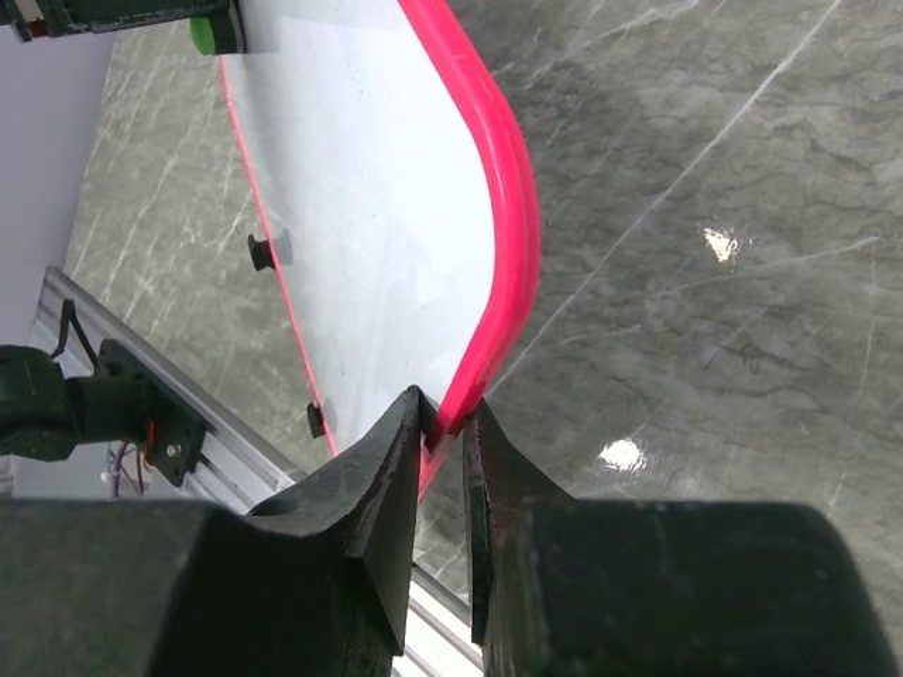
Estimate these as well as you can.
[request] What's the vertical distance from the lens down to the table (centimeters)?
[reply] Approx. 28.9 cm
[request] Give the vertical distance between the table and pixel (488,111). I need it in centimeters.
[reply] Approx. 21.0 cm
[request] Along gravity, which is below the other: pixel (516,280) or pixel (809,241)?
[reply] Pixel (809,241)
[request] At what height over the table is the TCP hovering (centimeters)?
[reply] Approx. 16.6 cm
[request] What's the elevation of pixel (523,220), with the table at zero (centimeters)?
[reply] Approx. 20.6 cm
